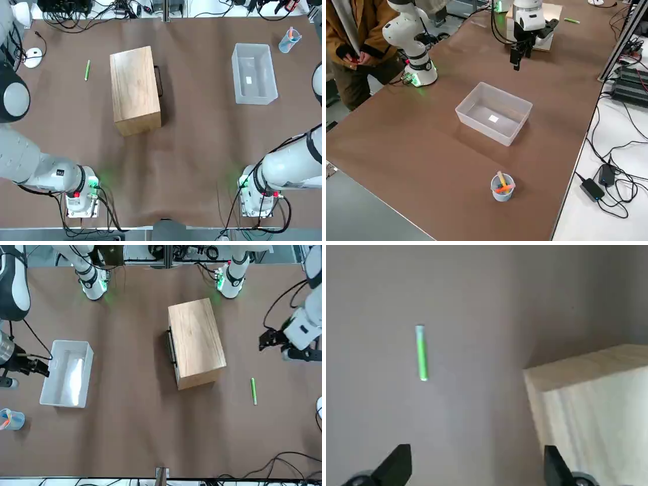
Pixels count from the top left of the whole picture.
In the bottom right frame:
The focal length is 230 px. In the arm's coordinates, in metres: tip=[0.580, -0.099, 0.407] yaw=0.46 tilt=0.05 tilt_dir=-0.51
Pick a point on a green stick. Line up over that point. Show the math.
Green stick: pixel (421, 354)
Going straight down, the gripper lands at: (485, 368)
Offset right in the image ≈ -0.155 m
Offset up in the image ≈ 0.036 m
Image right, in the arm's axes = (cos(yaw), sin(yaw)) = (cos(0.46), sin(0.46)) = (0.896, 0.444)
Image up, in the arm's axes = (-sin(yaw), cos(yaw)) = (-0.444, 0.896)
Move = offset right × image right + offset up × image up = -0.155 × (0.896, 0.444) + 0.036 × (-0.444, 0.896) = (-0.155, -0.037) m
Target = tip + move = (0.580, -0.099) + (-0.155, -0.037) = (0.425, -0.136) m
Length of the move = √((-0.155)² + (-0.037)²) = 0.159 m
Lined up already (within 0.02 m)? 0.159 ≥ 0.02, so no
